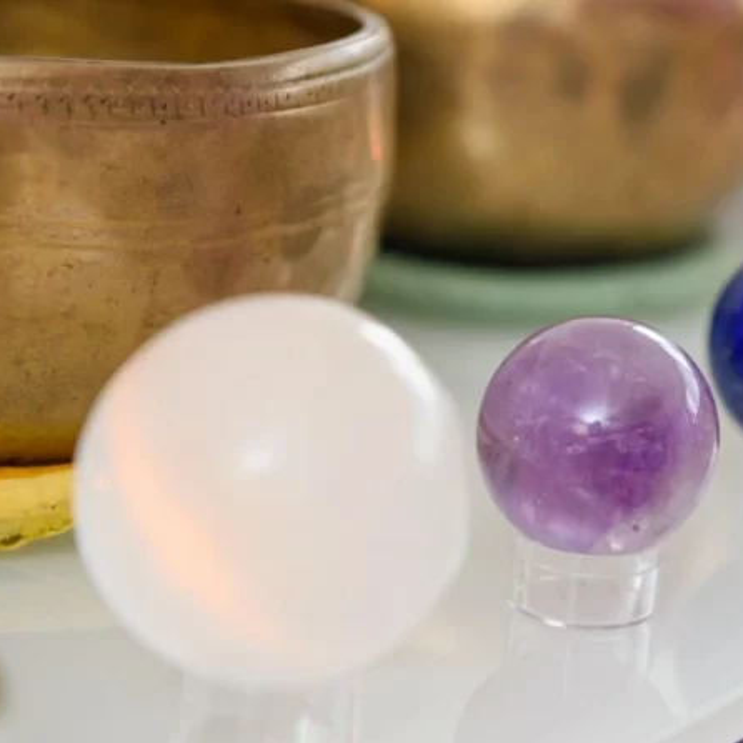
the white quartz sphere at pixel (274, 492) span across	6cm
depth at the clear acrylic sphere stand at pixel (267, 728)	39cm
spatial distance the white quartz sphere at pixel (274, 492) to the clear acrylic sphere stand at pixel (267, 728)	5cm
the white quartz sphere at pixel (274, 492) z distance from camera	36cm
